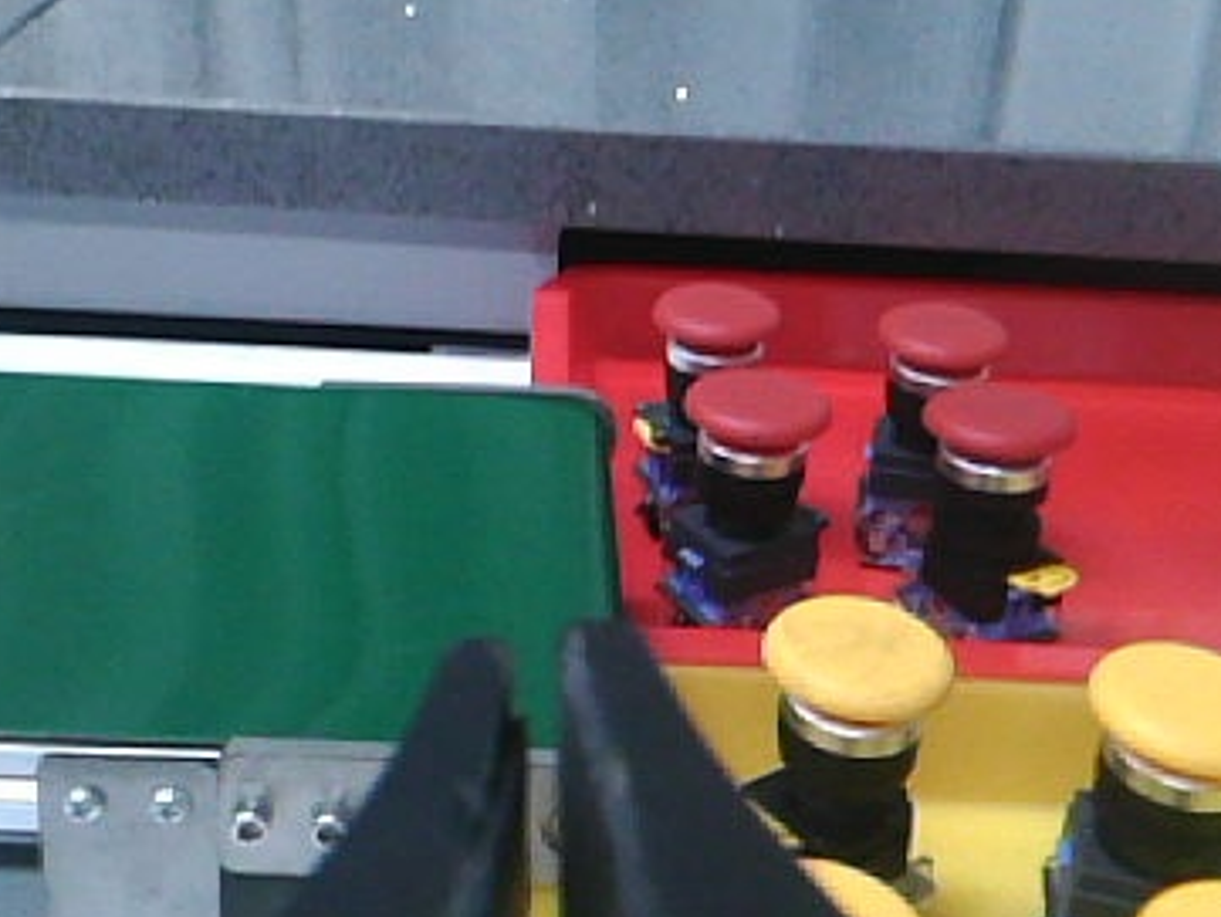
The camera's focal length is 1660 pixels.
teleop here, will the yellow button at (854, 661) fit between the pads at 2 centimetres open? No
